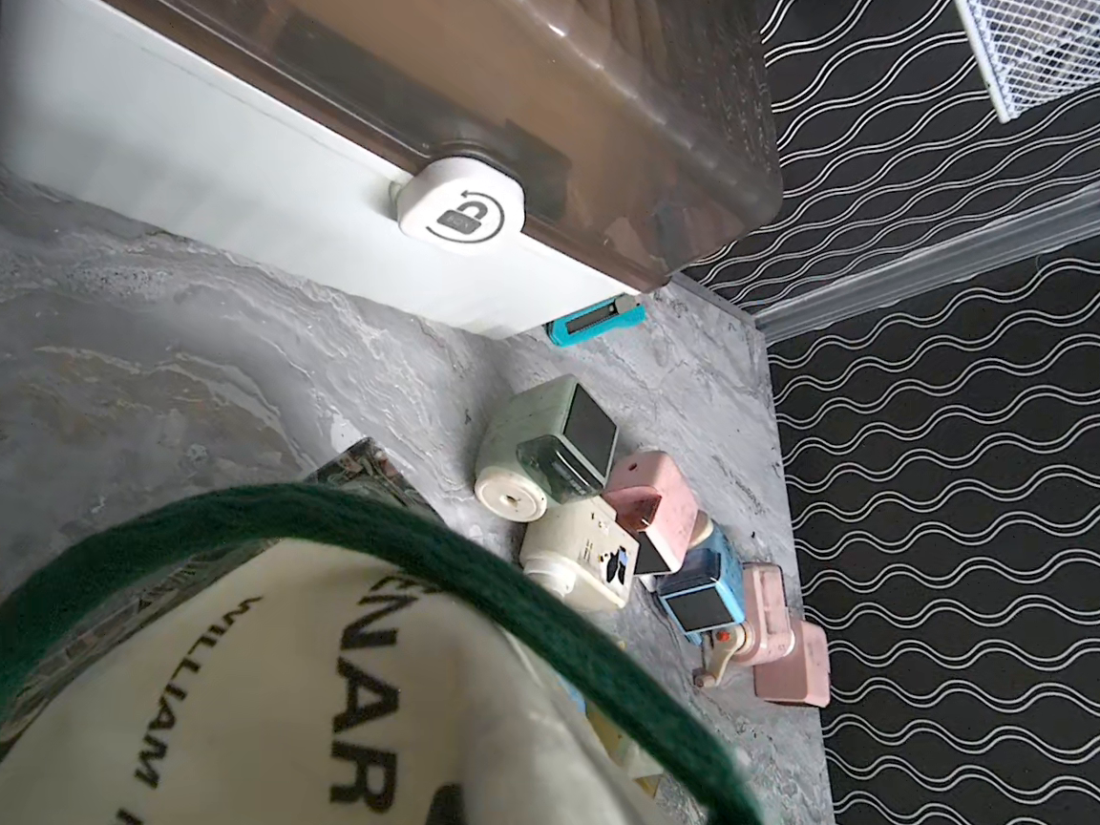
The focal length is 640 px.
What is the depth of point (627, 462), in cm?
55.5
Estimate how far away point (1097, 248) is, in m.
0.67
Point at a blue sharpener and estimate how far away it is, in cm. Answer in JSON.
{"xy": [699, 596], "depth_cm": 52.3}
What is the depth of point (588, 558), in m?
0.43
